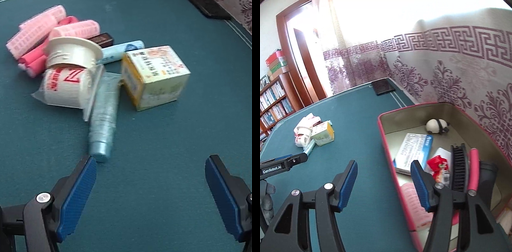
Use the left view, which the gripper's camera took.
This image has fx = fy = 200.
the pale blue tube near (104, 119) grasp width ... 25 mm.
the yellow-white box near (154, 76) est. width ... 67 mm.
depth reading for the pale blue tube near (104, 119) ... 176 mm.
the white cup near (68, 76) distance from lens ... 167 mm.
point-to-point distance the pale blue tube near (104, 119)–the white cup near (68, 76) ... 51 mm.
